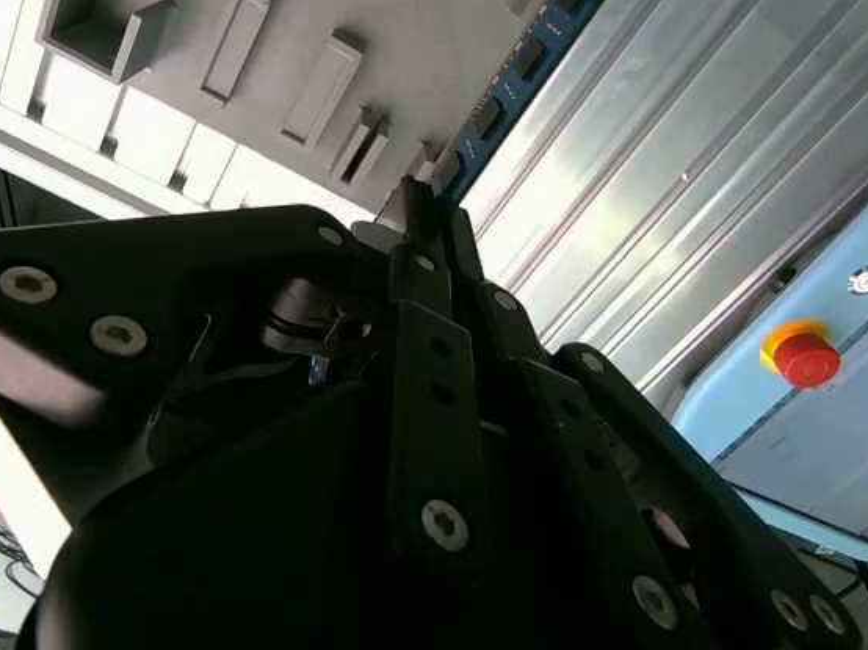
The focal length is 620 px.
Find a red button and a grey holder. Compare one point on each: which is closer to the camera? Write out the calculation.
Red button: pixel (807, 361), depth ≈ 32.6 cm
Grey holder: pixel (79, 32), depth ≈ 27.8 cm
Comparison: 27.8 < 32.6
Closer: grey holder
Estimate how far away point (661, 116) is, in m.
0.32
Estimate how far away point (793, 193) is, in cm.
33.5
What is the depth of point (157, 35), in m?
0.29
